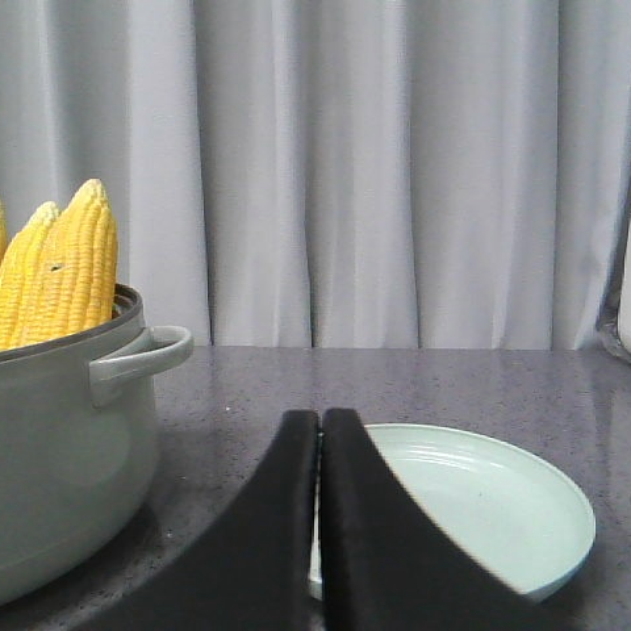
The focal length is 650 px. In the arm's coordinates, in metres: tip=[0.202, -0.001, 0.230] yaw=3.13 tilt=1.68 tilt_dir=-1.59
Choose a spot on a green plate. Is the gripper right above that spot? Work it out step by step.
Green plate: at (506, 506)
Where the gripper would land: below the image
Offset right in the image ≈ 0.111 m
Offset up in the image ≈ 0.235 m
Image right, in the arm's axes = (cos(yaw), sin(yaw)) = (cos(3.13), sin(3.13)) = (-1.000, 0.012)
Image up, in the arm's axes = (-sin(yaw), cos(yaw)) = (-0.012, -1.000)
Move = offset right · image right + offset up · image up = 0.111 · (-1.000, 0.012) + 0.235 · (-0.012, -1.000) = (-0.114, -0.234) m
Target = tip + move = (0.202, -0.001) + (-0.114, -0.234) = (0.088, -0.235) m
Distance to move = √((-0.114)² + (-0.234)²) = 0.260 m
Lined up (within 0.02 m)? 0.260 ≥ 0.02, so no
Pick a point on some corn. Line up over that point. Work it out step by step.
Corn: at (12, 283)
Where the gripper would land: below the image
Offset right in the image ≈ -0.191 m
Offset up in the image ≈ 0.300 m
Image right, in the arm's axes = (cos(yaw), sin(yaw)) = (cos(3.13), sin(3.13)) = (-1.000, 0.012)
Image up, in the arm's axes = (-sin(yaw), cos(yaw)) = (-0.012, -1.000)
Move = offset right · image right + offset up · image up = -0.191 · (-1.000, 0.012) + 0.300 · (-0.012, -1.000) = (0.187, -0.302) m
Target = tip + move = (0.202, -0.001) + (0.187, -0.302) = (0.389, -0.303) m
Distance to move = √(0.187² + (-0.302)²) = 0.355 m
Already lined up (within 0.02 m)? 0.355 ≥ 0.02, so no
